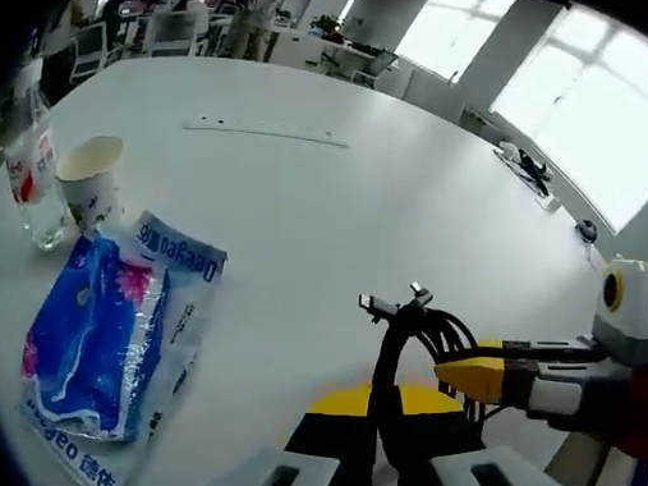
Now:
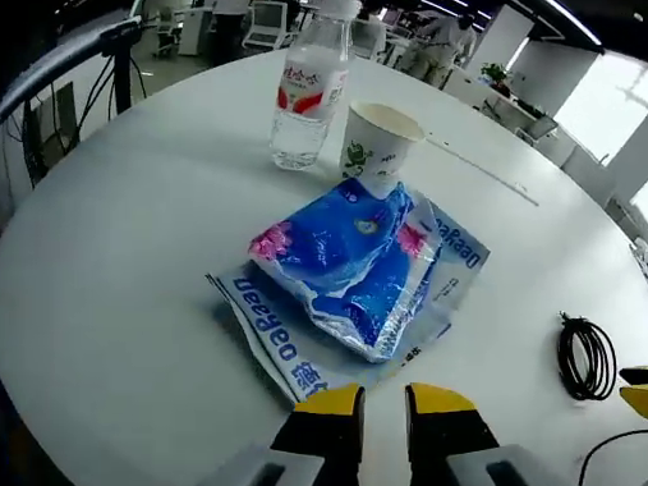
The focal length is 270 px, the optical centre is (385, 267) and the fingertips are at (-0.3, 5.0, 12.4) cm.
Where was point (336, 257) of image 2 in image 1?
[56, 352]
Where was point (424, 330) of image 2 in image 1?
[162, 387]
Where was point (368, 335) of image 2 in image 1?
[110, 415]
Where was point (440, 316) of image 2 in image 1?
[177, 361]
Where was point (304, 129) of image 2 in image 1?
[42, 206]
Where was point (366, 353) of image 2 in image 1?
[106, 439]
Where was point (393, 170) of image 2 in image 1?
[108, 209]
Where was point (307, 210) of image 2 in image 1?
[48, 301]
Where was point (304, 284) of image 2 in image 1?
[40, 395]
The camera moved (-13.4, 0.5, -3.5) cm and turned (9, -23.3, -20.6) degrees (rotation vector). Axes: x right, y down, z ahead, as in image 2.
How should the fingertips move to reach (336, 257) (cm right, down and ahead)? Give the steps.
In image 1: (56, 352)
Lens distortion: too large to triangulate
Estimated depth ≈ 15.9 cm
Right of the camera = (x − centre x) × depth / focal length = (336 − 385) × 15.9 / 270 = -2.9 cm
Down from the camera = (y − centre y) × depth / focal length = (257 − 267) × 15.9 / 270 = -0.6 cm
Offset = (right, down, depth) − fingertips = (-2.9, -0.6, 15.9) − (-0.3, 5.0, 12.4) = (-2.6, -5.6, 3.5) cm
If I closed now, would that point be between the fingertips? no
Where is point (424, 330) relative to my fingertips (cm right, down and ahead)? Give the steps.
In image 1: (162, 387)
Lens distortion: too large to triangulate
Estimated depth ≈ 18.7 cm
Right of the camera ≈ 2.8 cm
Down from the camera ≈ 4.5 cm
Offset = (right, down, depth) − fingertips = (2.8, 4.5, 18.7) − (-0.3, 5.0, 12.4) = (3.1, -0.5, 6.3) cm
If I closed now, would that point be between the fingertips? no
